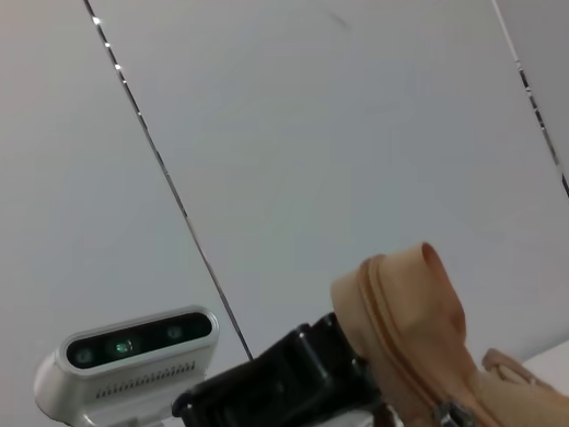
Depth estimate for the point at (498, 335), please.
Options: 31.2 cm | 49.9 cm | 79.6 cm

79.6 cm

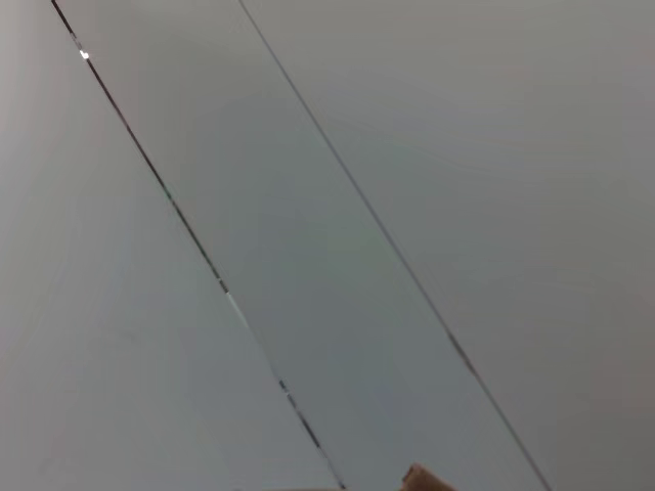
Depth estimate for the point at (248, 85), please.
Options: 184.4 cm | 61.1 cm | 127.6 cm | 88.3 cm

88.3 cm

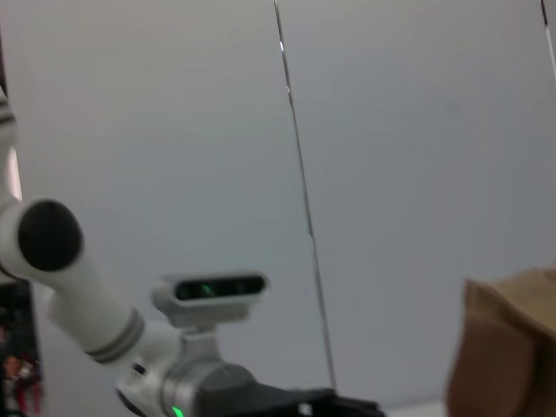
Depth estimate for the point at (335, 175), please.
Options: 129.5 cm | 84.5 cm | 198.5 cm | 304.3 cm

84.5 cm

